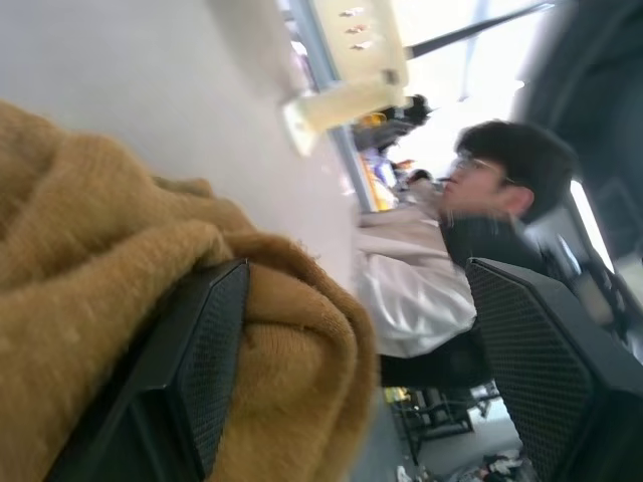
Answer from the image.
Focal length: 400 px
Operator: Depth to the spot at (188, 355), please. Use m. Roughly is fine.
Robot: The spot at (188, 355) is at a depth of 0.06 metres.
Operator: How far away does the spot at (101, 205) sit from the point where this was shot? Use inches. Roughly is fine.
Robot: The z-distance from the camera to the spot at (101, 205) is 3 inches.
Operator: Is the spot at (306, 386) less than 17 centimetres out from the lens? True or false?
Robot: True
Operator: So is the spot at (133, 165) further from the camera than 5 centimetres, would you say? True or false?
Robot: True
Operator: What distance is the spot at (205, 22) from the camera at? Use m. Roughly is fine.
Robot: The camera sees the spot at (205, 22) at a depth of 0.26 metres.
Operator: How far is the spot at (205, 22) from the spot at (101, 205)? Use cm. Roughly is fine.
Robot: Straight-line distance, the spot at (205, 22) to the spot at (101, 205): 24 centimetres.
